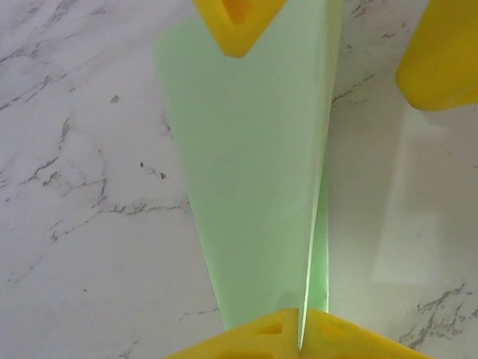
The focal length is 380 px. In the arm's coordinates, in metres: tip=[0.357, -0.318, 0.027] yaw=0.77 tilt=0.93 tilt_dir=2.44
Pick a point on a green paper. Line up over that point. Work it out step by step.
Green paper: at (249, 115)
Going straight down, the gripper lands at: (307, 336)
Error right in the image: about -0.021 m
Error up in the image: about 0.076 m
Image right, in the arm's axes = (cos(yaw), sin(yaw)) = (cos(0.77), sin(0.77)) = (0.718, 0.696)
Image up, in the arm's axes = (-sin(yaw), cos(yaw)) = (-0.696, 0.718)
Move = error right * image right + error up * image up = -0.021 * (0.718, 0.696) + 0.076 * (-0.696, 0.718) = (-0.068, 0.040) m
Target = tip + move = (0.357, -0.318) + (-0.068, 0.040) = (0.289, -0.278) m
Distance to move = sqrt((-0.068)^2 + 0.040^2) = 0.079 m
Lined up already (within 0.02 m)? 0.079 >= 0.02, so no
